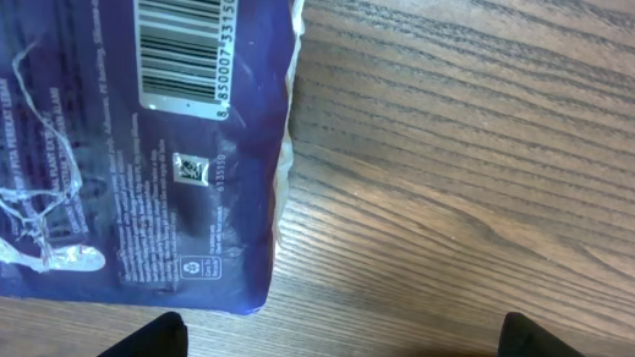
Prompt: Quick one: depth of pixel (315, 131)?
Response: 15.6 cm

Prompt: I need to know: is pixel (165, 45) nearer the camera than pixel (563, 219) is?
Response: yes

Prompt: Where along the depth axis is pixel (442, 176), counting from the camera?
Response: 17.0 cm

Prompt: What's the camera depth reading for pixel (162, 340)?
Response: 8.3 cm

Prompt: Is pixel (417, 267) or pixel (104, 193) the nearer one?
Response: pixel (104, 193)

Prompt: Length of the straight line joining pixel (165, 45) and pixel (104, 193)?
Response: 4.0 cm

